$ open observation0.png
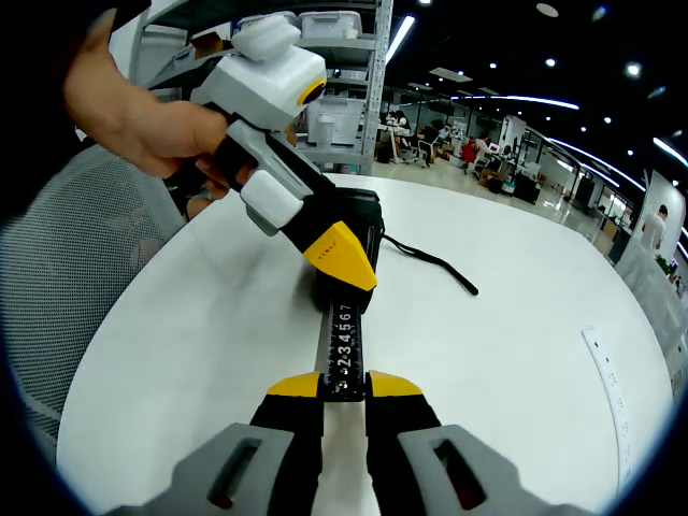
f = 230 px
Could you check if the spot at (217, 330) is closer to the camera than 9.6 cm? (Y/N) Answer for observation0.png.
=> N
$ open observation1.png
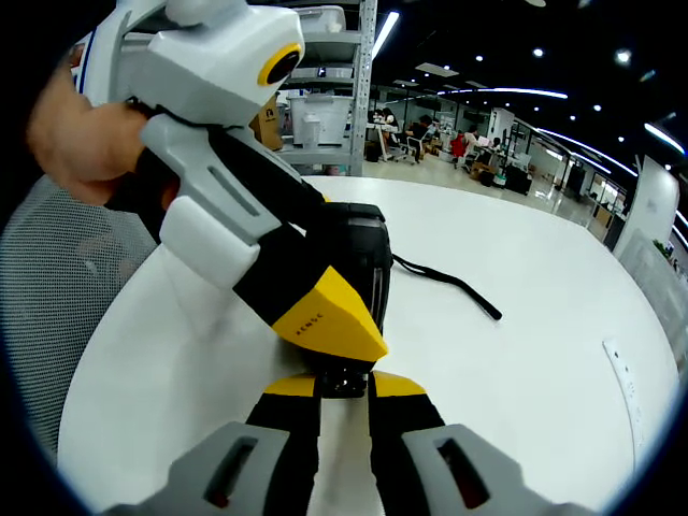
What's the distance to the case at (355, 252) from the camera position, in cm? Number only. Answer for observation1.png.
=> 10.3
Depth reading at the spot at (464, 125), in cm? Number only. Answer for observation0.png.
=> 474.8
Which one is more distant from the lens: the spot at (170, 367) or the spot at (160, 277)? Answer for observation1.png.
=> spot at (160, 277)
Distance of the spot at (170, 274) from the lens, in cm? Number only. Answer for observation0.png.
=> 20.2
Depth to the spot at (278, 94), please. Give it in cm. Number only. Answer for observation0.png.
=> 9.9
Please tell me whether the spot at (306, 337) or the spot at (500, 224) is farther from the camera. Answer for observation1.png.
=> spot at (500, 224)
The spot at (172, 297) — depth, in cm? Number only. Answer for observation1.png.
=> 17.1
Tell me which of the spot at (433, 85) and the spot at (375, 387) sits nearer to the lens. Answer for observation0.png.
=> spot at (375, 387)
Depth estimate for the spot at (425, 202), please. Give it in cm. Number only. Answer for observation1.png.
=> 38.1
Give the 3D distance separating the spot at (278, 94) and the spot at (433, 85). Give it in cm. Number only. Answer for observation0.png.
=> 690.7
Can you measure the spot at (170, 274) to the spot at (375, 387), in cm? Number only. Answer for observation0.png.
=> 24.6
